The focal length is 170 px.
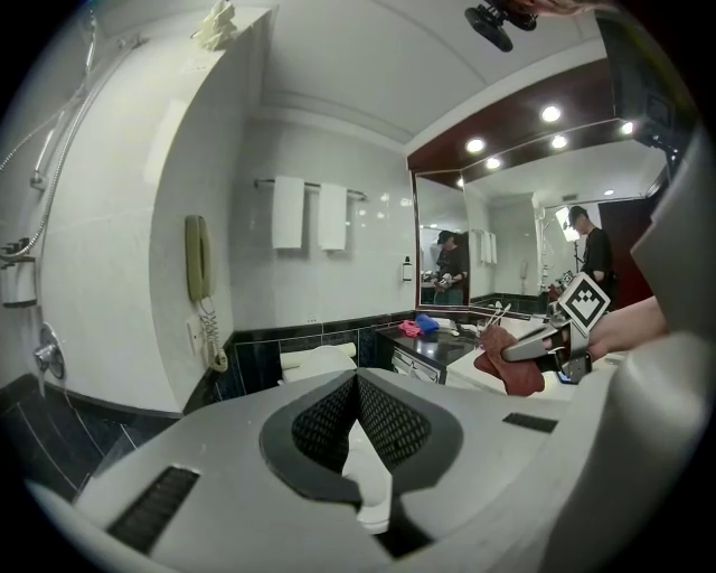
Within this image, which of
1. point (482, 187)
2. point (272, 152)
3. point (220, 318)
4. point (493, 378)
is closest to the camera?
point (493, 378)

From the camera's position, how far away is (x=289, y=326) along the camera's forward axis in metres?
0.834

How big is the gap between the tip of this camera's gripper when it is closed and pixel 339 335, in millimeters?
890

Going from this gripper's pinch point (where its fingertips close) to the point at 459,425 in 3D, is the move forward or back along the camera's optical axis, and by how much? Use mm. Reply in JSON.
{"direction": "back", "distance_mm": 68}

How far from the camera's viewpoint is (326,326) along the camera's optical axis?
3.024 feet

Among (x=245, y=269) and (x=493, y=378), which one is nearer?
(x=493, y=378)

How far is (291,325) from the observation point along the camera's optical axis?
2.754 ft

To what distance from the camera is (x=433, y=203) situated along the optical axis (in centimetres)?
113.4

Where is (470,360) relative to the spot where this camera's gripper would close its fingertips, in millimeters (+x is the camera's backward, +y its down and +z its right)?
(-491, 275, 483)

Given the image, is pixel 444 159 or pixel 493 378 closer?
pixel 493 378

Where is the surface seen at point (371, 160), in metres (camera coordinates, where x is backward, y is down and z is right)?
(-0.995, -0.837, 0.116)

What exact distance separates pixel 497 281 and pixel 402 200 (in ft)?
2.861

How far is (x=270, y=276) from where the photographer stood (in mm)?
783

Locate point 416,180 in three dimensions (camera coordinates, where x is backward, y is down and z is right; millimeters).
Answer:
(-1157, -806, 482)

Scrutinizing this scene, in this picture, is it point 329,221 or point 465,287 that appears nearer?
point 329,221

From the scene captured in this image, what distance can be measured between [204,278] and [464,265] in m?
1.392

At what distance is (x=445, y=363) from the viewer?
0.624m

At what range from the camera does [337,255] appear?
930mm

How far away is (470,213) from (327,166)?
103.4 cm

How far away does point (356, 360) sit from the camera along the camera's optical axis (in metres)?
1.018

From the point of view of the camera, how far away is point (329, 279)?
917 mm

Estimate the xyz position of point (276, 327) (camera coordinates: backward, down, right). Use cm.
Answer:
(-80.7, 22.3, -39.8)

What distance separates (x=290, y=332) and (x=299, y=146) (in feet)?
3.453

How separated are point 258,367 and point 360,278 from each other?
0.756 m

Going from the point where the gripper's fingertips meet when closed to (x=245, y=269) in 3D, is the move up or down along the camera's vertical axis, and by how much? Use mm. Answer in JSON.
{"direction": "up", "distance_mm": 124}

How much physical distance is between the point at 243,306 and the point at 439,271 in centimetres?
124.8

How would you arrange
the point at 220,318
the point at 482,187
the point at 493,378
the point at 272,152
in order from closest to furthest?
the point at 493,378
the point at 220,318
the point at 272,152
the point at 482,187
